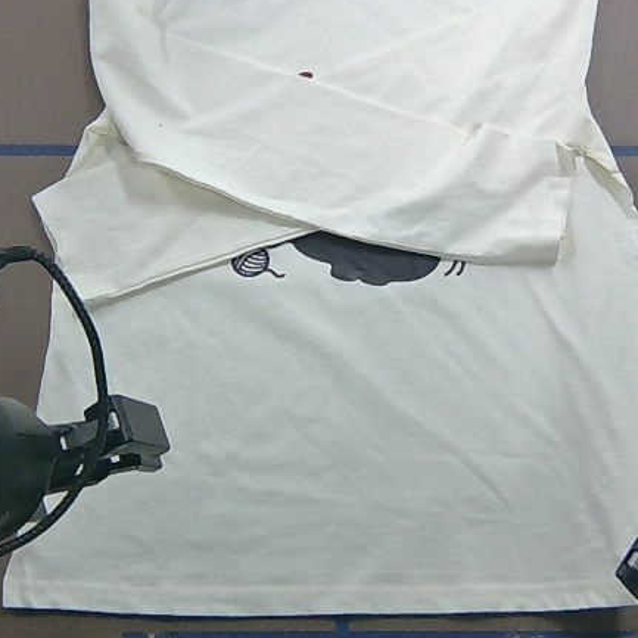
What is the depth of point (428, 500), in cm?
79.1
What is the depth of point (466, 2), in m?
0.948
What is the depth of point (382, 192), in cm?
87.6
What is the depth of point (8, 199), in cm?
88.3
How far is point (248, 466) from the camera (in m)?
0.797
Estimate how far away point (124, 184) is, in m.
0.883
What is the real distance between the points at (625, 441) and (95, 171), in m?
0.491
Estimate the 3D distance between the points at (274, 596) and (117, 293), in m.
0.275
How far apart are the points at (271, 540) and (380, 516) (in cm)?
8.5
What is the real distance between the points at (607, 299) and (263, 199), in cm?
29.7
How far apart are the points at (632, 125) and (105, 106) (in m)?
0.462
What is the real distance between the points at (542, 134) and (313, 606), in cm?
43.4
